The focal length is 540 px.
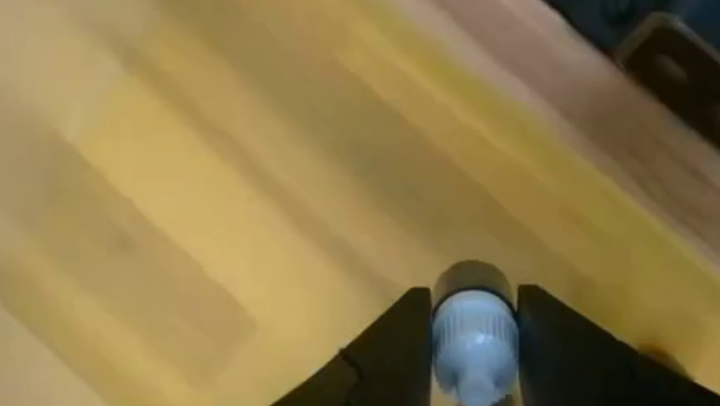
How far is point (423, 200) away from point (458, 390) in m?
0.090

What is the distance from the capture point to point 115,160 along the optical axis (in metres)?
0.205

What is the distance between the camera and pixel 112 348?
21.1 centimetres

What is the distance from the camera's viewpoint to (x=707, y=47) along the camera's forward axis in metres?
0.101

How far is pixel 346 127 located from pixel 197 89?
0.181 feet

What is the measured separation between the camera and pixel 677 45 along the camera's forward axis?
0.355ft

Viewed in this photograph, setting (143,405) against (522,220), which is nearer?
(522,220)

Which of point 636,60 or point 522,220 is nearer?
point 636,60

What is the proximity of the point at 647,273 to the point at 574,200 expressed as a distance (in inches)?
1.25

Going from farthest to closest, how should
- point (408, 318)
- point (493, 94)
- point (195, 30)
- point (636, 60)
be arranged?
1. point (195, 30)
2. point (493, 94)
3. point (636, 60)
4. point (408, 318)

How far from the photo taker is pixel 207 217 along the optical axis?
7.72 inches

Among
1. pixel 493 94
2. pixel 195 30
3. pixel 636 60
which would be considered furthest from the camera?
pixel 195 30

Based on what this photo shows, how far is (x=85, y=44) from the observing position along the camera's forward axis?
20.5cm

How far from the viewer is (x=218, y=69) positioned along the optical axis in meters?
0.191

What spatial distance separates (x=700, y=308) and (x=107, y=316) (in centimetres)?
20.6

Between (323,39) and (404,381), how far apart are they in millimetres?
136

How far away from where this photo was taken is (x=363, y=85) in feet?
0.578

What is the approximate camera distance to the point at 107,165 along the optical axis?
0.206 meters

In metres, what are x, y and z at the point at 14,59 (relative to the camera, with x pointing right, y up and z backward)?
(-0.125, 0.052, -0.214)

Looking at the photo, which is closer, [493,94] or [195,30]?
[493,94]

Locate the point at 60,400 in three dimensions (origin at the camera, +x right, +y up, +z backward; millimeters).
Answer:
(-114, -76, -220)

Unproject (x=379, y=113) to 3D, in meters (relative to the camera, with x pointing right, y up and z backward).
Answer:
(0.007, 0.029, -0.175)

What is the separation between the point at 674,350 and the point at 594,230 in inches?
1.77
